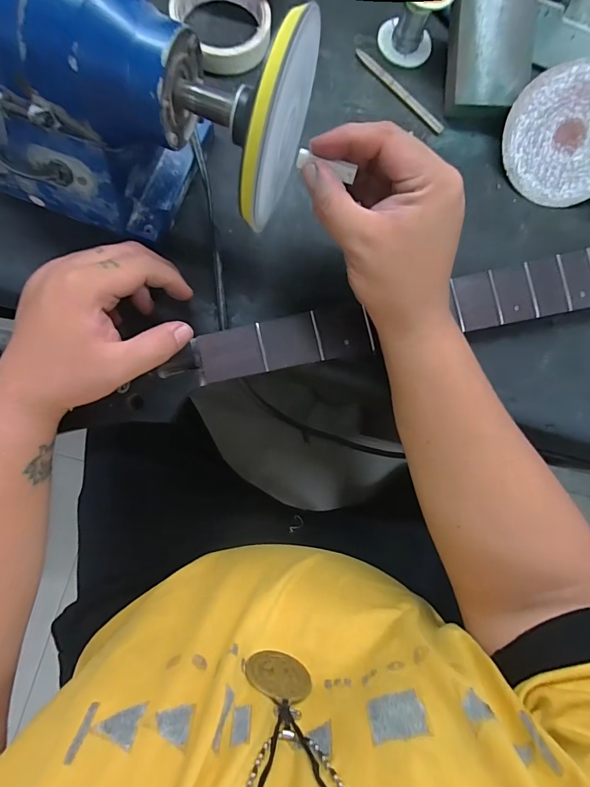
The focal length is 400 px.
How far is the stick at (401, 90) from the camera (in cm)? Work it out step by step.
Opposite edges: (355, 50), (442, 132)
Physical span ≈ 11.6 cm
Span in the image = √((442 - 355)² + (132 - 50)²) = 120 px
Distance from the camera = focal length · physical span / span in the image = 400 · 11.6 / 120 = 38.7 cm
